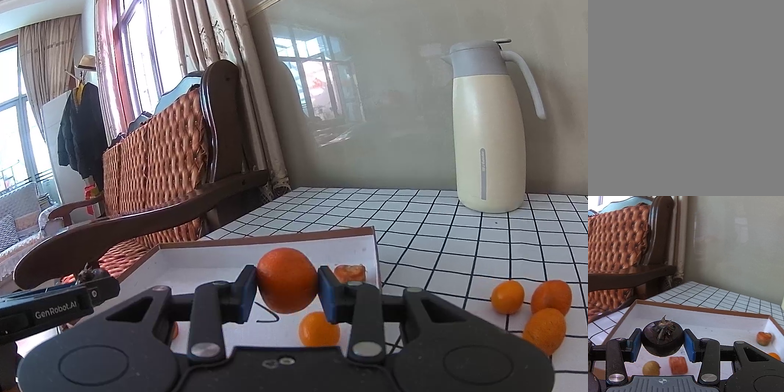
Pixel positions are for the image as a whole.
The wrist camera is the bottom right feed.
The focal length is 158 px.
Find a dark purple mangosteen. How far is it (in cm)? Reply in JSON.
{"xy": [662, 341], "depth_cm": 12.7}
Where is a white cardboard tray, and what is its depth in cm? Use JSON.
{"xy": [705, 315], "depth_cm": 33.9}
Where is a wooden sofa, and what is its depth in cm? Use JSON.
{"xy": [589, 267], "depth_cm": 81.4}
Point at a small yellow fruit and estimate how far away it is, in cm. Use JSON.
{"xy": [651, 368], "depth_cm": 19.8}
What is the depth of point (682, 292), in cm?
57.5
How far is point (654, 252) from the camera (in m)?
0.642
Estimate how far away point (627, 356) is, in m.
0.098
